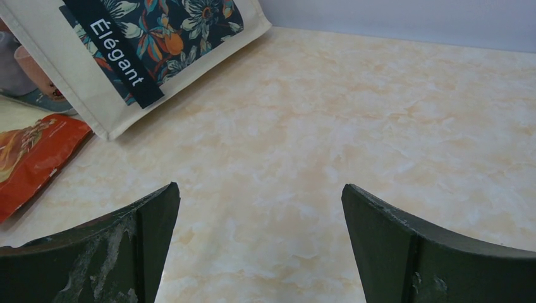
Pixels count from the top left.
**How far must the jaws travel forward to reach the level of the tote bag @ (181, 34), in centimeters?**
Around 30.9 centimeters.

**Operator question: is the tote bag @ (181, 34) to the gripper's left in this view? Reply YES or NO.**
YES.

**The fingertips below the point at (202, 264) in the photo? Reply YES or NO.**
NO.

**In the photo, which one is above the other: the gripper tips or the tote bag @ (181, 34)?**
The tote bag @ (181, 34).

